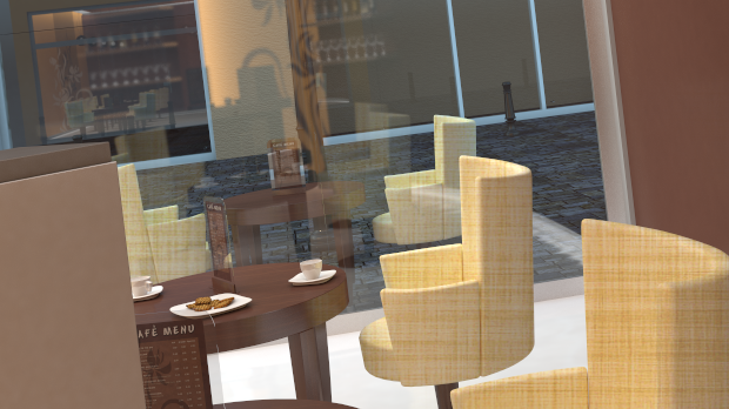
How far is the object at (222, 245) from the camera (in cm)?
373.9
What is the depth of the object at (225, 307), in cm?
345.4
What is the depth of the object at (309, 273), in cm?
371.3
